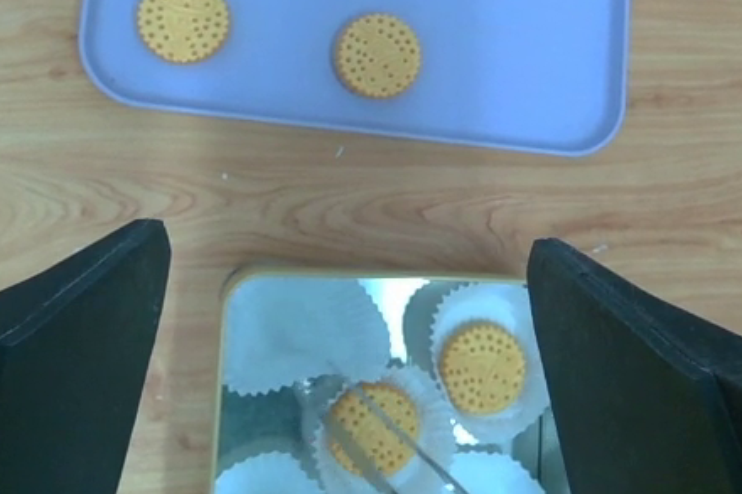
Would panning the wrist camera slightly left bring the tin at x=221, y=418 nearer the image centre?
yes
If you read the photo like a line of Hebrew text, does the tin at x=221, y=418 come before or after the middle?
after
